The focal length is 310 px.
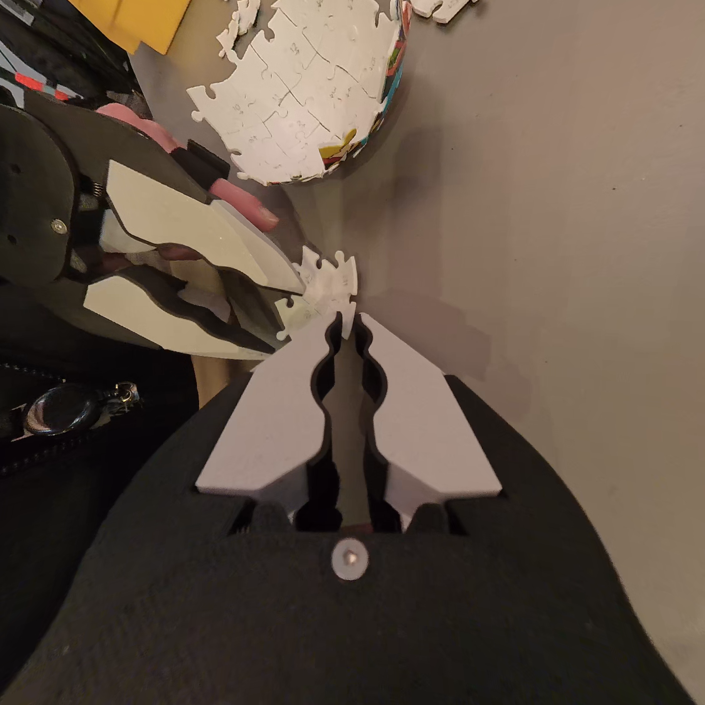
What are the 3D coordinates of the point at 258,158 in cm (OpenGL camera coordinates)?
(-5.5, 11.2, -17.6)

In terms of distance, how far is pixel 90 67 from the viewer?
1.47 metres

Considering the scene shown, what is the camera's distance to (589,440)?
0.10 m

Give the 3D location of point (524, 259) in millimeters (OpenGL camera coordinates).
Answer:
(63, 34, -114)

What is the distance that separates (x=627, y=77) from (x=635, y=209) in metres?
0.04

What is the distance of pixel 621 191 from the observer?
3.90 inches

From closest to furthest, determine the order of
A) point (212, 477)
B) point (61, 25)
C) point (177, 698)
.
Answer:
point (177, 698) < point (212, 477) < point (61, 25)

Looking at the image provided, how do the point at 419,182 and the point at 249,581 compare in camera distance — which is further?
the point at 419,182

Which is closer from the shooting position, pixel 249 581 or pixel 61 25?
pixel 249 581

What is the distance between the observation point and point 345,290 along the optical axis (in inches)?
6.32

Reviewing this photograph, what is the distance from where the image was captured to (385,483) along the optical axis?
0.07 metres

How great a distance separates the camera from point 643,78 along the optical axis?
9.7 cm

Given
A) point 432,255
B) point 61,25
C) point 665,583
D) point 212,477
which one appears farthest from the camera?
point 61,25

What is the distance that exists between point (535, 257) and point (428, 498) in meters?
0.10

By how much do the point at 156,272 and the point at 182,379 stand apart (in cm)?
10.2

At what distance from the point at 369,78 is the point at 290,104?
0.05 metres

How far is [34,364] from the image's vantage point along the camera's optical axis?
0.562ft

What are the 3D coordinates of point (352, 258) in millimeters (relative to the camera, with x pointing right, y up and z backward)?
(0, 48, -157)

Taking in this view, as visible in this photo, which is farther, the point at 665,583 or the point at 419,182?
the point at 419,182

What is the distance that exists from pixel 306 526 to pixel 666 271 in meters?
0.18

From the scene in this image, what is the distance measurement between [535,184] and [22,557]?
275 millimetres

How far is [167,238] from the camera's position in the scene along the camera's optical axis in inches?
5.34

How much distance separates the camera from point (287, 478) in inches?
2.62
